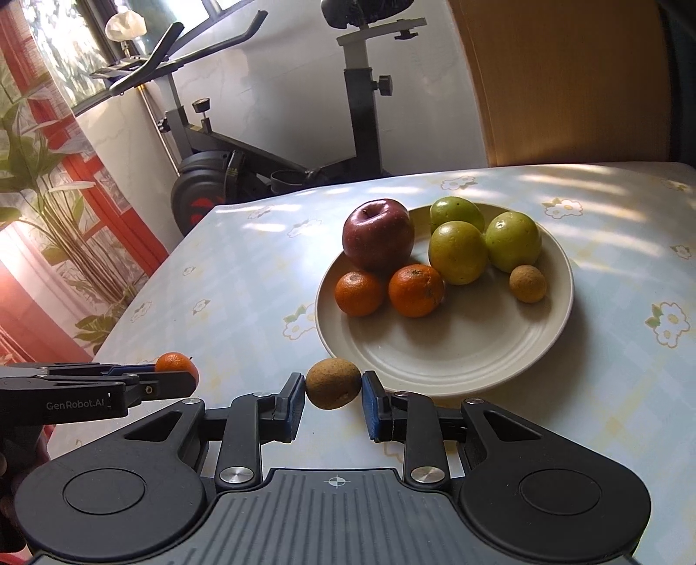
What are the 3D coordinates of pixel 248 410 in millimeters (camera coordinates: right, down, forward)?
(-24, 30, 87)

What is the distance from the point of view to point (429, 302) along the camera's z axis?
0.220 metres

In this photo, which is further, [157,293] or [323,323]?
[157,293]

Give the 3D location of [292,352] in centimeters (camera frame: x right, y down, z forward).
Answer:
(-3.4, 4.1, 26.9)

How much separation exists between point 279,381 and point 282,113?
1071 mm

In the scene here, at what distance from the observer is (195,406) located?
85mm

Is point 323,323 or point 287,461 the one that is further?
point 323,323

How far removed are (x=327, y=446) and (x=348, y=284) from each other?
0.389 ft

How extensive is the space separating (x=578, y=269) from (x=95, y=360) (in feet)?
2.037

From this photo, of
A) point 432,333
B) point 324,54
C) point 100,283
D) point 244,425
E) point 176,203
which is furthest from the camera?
point 176,203

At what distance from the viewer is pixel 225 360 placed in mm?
292

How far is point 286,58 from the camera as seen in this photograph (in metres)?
0.840

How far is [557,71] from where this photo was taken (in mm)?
250

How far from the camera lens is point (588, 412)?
0.460 feet

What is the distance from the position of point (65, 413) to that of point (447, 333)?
0.241 m

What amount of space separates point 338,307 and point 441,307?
0.268 ft

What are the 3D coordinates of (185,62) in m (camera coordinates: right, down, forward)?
(-0.482, -0.788, 0.762)

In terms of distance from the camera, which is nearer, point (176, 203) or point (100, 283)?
point (100, 283)

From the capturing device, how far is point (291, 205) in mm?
481

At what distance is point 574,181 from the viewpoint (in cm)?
28.1

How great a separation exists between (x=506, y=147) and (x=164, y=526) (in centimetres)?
49.3

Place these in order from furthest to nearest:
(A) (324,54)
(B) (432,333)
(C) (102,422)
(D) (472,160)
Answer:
(D) (472,160)
(A) (324,54)
(C) (102,422)
(B) (432,333)

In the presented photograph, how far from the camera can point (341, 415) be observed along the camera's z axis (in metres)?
0.212
